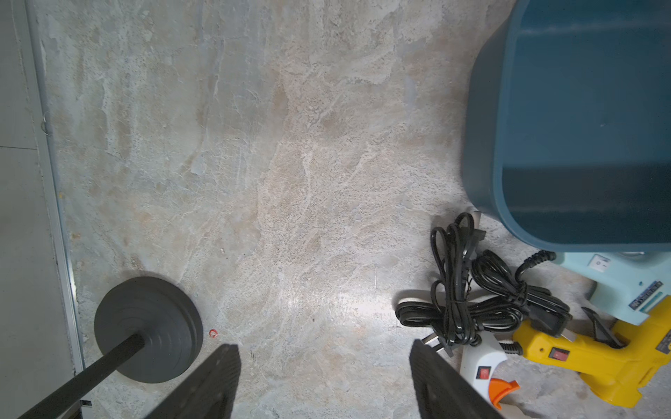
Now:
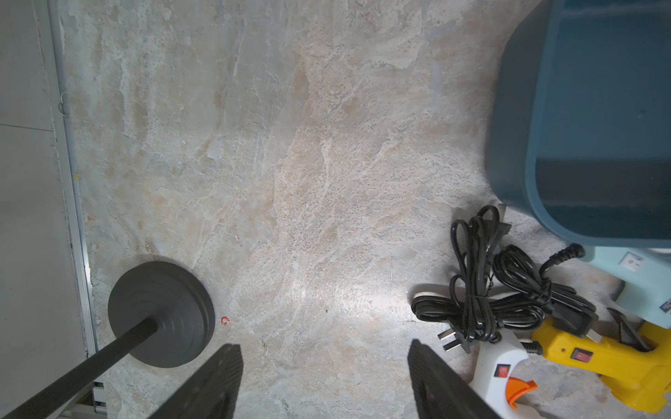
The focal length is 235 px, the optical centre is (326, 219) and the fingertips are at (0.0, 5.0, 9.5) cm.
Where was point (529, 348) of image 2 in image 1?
[510, 349]
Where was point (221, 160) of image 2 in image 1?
[205, 175]
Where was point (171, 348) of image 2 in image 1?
[159, 363]
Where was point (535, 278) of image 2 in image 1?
[510, 281]
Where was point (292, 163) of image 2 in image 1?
[274, 177]
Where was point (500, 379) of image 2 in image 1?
[482, 380]
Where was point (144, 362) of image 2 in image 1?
[132, 378]
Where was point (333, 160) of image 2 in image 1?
[315, 173]
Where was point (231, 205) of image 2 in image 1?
[215, 219]
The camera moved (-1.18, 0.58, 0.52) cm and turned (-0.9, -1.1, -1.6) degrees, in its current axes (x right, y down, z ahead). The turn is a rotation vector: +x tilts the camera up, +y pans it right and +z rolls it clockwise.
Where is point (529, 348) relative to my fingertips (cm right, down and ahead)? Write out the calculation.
Match in image 1: (510, 349)
Lens distortion: small
With the camera's turn undone = (510, 349) rotated by (0.9, 1.1, 1.6) degrees = (512, 351)
Shift in x = 512 - 529 = -17 px
Pixels from centre = 512 - 326 = 186 px
Depth = (focal length * move right - pixels from centre * move ahead) / shift = (235 * (-1.18) - 186 * 0.52) / (-17) = (-277.3 - 96.72) / (-17) = -374.02 / (-17) = 22.0 cm
Right of the camera ~ 19.2 cm
Down from the camera ~ 11.3 cm
Offset = (right, down, depth) - fingertips = (19.2, 11.3, 22.0) - (0.0, 5.0, 9.5) = (19.2, 6.3, 12.5) cm
Between the fingers? no
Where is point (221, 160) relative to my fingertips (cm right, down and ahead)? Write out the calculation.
Match in image 1: (205, 175)
Lens distortion: small
With the camera's turn undone = (205, 175) rotated by (0.9, 1.1, 1.6) degrees = (212, 168)
Shift in x = 212 - 221 = -9 px, too small to triangulate
Depth ~ 21.7 cm
Right of the camera ~ -9.6 cm
Down from the camera ~ -5.1 cm
Offset = (right, down, depth) - fingertips = (-9.6, -5.1, 21.7) - (0.0, 5.0, 9.5) = (-9.6, -10.1, 12.2) cm
Between the fingers? no
